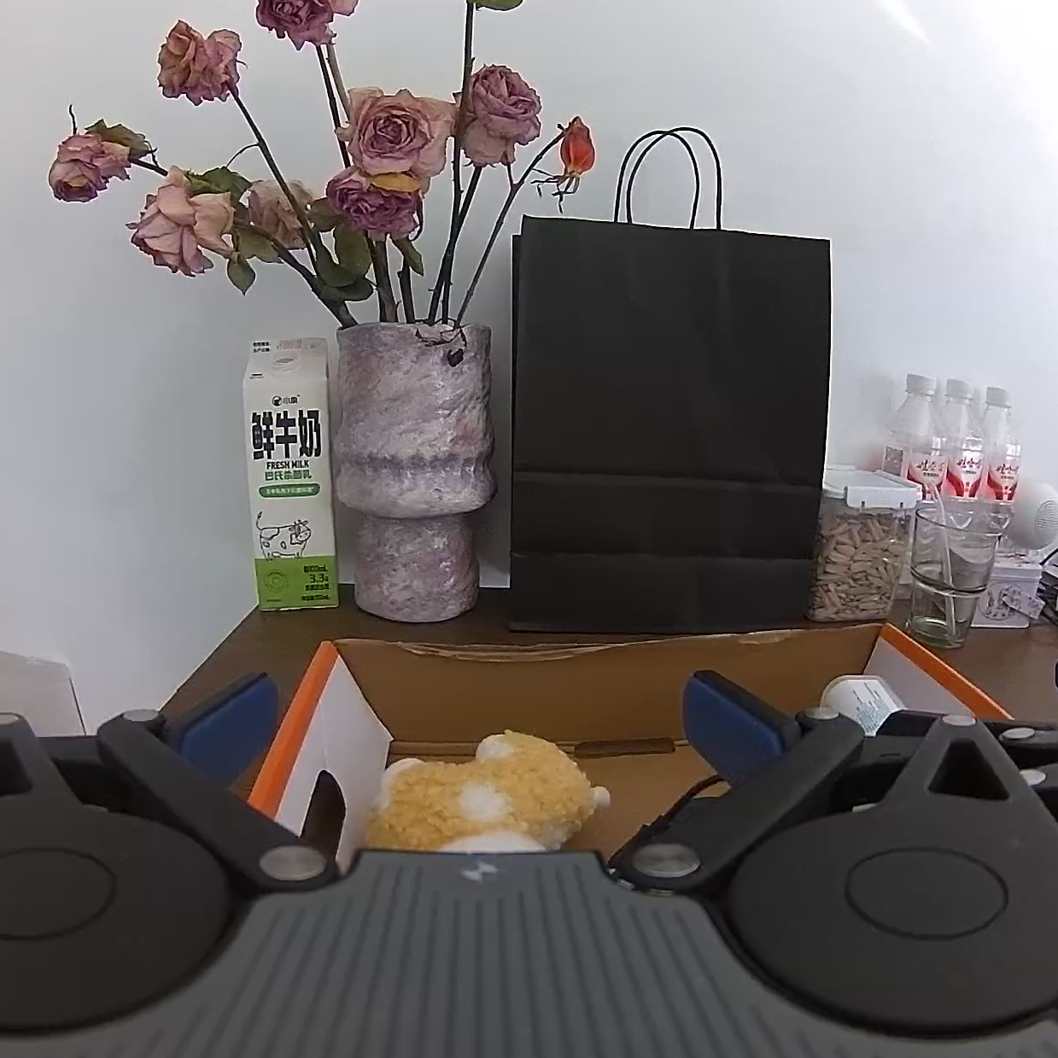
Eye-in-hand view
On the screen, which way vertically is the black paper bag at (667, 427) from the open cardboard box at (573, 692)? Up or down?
Up.

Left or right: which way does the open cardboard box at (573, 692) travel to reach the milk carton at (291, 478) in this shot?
Left.

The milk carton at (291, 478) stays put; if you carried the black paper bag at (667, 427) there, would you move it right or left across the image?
Left.

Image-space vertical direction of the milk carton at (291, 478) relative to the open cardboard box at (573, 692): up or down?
Up.

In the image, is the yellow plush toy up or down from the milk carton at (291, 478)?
Down.

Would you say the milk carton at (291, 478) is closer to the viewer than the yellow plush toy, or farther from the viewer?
Farther.

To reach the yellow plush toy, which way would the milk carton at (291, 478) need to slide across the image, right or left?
Right.

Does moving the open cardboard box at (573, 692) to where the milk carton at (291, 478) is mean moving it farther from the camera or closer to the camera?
Farther.

